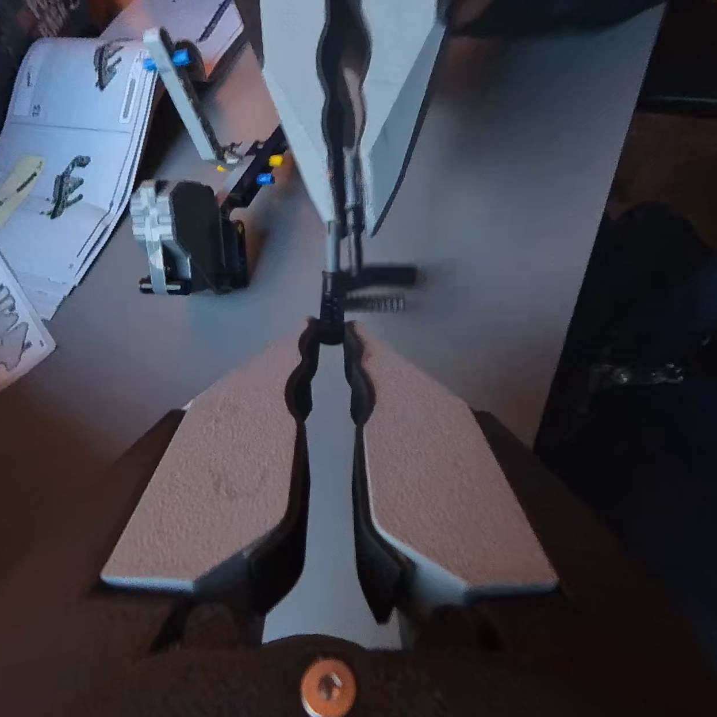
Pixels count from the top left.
What's the length of the vector from the surface at 530,497 to the surface at 657,122 (metres)? Round it. Tell me briefly. Answer: Estimated: 1.44 m.
Looking at this photo, is the surface at 458,273 or the surface at 530,497 farther from where the picture was taken? Tell me briefly. Answer: The surface at 458,273 is further away.
Depth estimate for the surface at 547,329, please. Report lengths in metres. Round it. Tell me briefly. Answer: 0.19 m.
